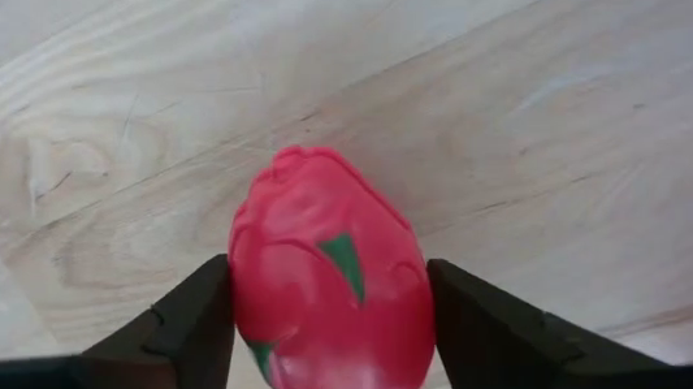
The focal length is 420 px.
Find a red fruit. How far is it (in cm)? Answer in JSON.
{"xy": [333, 301], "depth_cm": 8.3}
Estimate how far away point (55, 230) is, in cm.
13.7
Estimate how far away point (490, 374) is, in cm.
7.6
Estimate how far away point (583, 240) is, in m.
0.116
